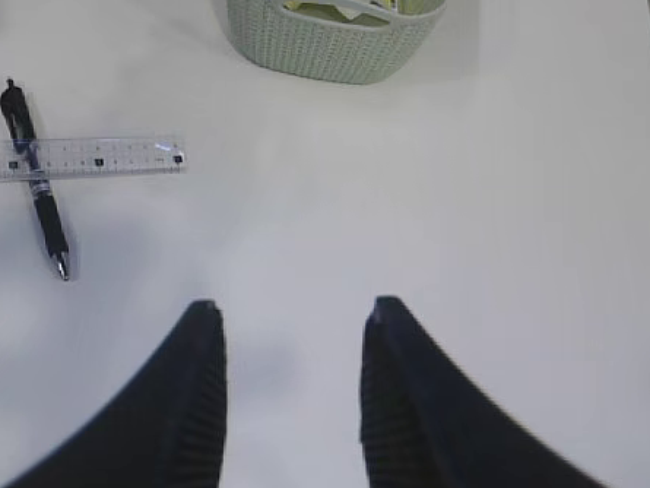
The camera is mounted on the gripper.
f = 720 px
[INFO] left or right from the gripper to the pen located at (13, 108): Left.
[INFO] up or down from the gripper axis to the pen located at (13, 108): Down.
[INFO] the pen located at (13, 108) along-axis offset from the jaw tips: 34.1 centimeters.
